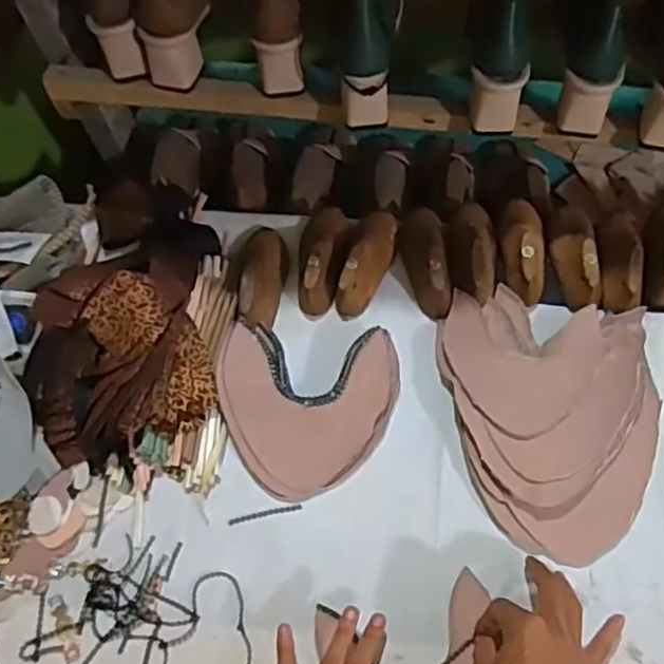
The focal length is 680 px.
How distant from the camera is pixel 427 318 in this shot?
74.8 centimetres

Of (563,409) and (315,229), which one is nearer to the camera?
(563,409)

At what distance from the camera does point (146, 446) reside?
66.6cm

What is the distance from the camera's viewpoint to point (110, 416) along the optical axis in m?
0.646

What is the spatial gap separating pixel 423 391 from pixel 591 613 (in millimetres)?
265

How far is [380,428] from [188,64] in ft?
1.425

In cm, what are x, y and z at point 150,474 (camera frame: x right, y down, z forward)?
(-18.1, 14.3, 68.1)

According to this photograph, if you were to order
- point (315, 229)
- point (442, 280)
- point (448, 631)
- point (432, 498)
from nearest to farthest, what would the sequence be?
point (448, 631)
point (432, 498)
point (442, 280)
point (315, 229)

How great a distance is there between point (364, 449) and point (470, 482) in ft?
0.361

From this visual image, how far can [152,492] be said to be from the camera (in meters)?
0.676

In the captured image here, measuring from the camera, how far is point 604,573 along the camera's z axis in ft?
1.978

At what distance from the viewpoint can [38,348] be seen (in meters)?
0.691

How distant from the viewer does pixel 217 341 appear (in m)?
0.705

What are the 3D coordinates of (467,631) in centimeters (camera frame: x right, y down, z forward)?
(12.0, 26.7, 58.3)

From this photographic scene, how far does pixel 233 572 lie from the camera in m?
0.635

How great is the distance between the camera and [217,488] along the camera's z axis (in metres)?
0.675

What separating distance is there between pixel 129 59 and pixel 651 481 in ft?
2.272

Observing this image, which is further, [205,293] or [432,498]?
[205,293]

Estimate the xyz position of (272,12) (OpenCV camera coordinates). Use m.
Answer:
(-0.056, -0.311, 0.691)

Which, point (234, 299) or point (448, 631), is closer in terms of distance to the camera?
point (448, 631)

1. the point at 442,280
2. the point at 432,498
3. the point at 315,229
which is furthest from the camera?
the point at 315,229

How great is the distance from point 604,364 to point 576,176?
16.30 inches

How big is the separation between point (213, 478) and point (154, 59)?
0.443m
